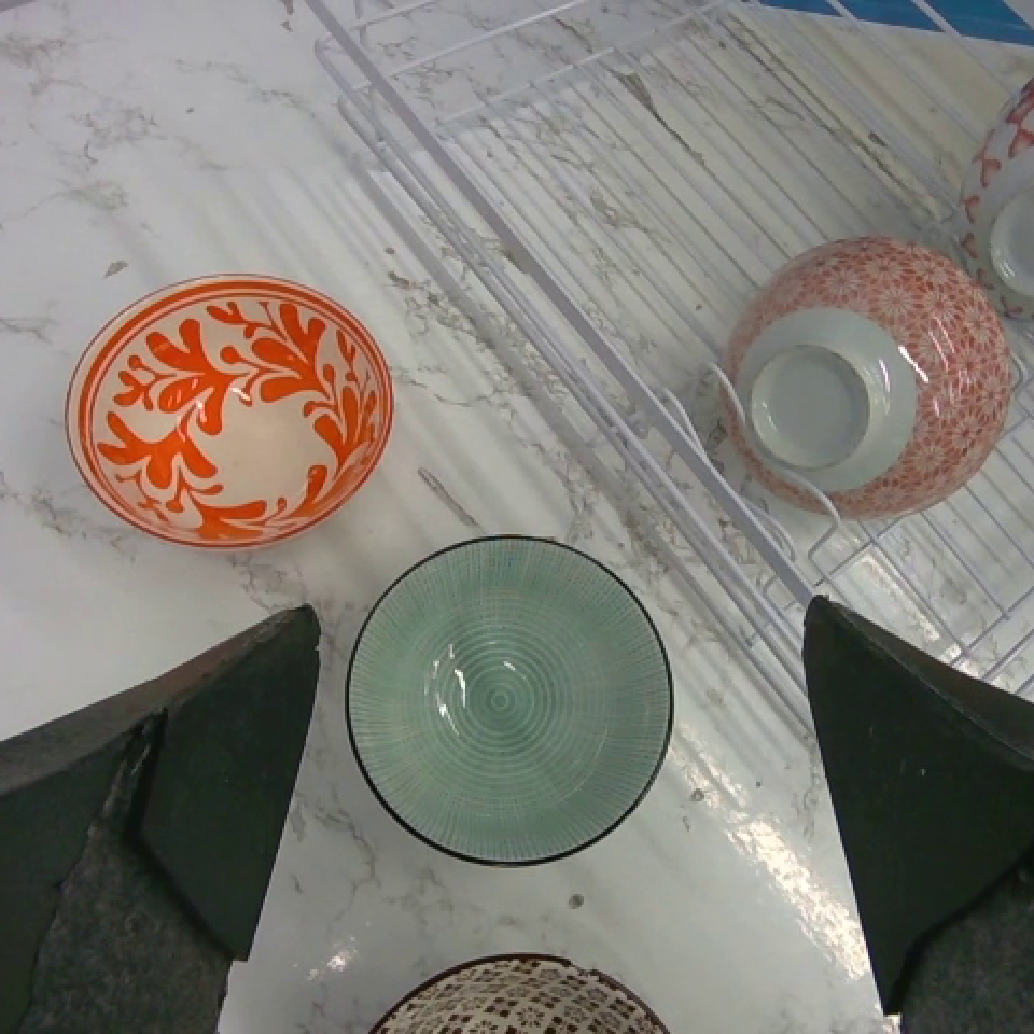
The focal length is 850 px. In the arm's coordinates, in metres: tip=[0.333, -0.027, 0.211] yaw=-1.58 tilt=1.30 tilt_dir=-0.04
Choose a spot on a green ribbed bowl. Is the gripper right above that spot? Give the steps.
Green ribbed bowl: pixel (509, 673)
Spot straight below the gripper: (503, 767)
Error right in the picture ≈ 0.002 m
Error up in the picture ≈ 0.036 m
Picture right, in the arm's axes = (cos(yaw), sin(yaw)) = (cos(-1.58), sin(-1.58)) = (-0.009, -1.000)
Picture up, in the arm's axes = (-sin(yaw), cos(yaw)) = (1.000, -0.009)
Move = error right * picture right + error up * picture up = 0.002 * (-0.009, -1.000) + 0.036 * (1.000, -0.009) = (0.036, -0.002) m
New position = tip + move = (0.333, -0.027) + (0.036, -0.002) = (0.369, -0.029) m
Length of the move = sqrt(0.036^2 + (-0.002)^2) = 0.036 m
Lined up (within 0.02 m)? 0.036 >= 0.02, so no
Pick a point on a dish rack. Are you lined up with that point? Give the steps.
Dish rack: pixel (606, 171)
Spot straight below the gripper: (503, 767)
Error right in the picture ≈ 0.048 m
Error up in the picture ≈ 0.317 m
Picture right, in the arm's axes = (cos(yaw), sin(yaw)) = (cos(-1.58), sin(-1.58)) = (-0.009, -1.000)
Picture up, in the arm's axes = (-sin(yaw), cos(yaw)) = (1.000, -0.009)
Move = error right * picture right + error up * picture up = 0.048 * (-0.009, -1.000) + 0.317 * (1.000, -0.009) = (0.317, -0.051) m
New position = tip + move = (0.333, -0.027) + (0.317, -0.051) = (0.650, -0.078) m
Length of the move = sqrt(0.317^2 + (-0.051)^2) = 0.321 m
Lined up (within 0.02 m)? 0.321 >= 0.02, so no
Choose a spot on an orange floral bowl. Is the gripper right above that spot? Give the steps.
Orange floral bowl: pixel (233, 399)
Spot straight below the gripper: (503, 767)
Error right in the picture ≈ -0.118 m
Error up in the picture ≈ 0.146 m
Picture right, in the arm's axes = (cos(yaw), sin(yaw)) = (cos(-1.58), sin(-1.58)) = (-0.009, -1.000)
Picture up, in the arm's axes = (-sin(yaw), cos(yaw)) = (1.000, -0.009)
Move = error right * picture right + error up * picture up = -0.118 * (-0.009, -1.000) + 0.146 * (1.000, -0.009) = (0.147, 0.117) m
New position = tip + move = (0.333, -0.027) + (0.147, 0.117) = (0.480, 0.090) m
Length of the move = sqrt(0.147^2 + 0.117^2) = 0.188 m
Lined up (within 0.02 m)? 0.188 >= 0.02, so no
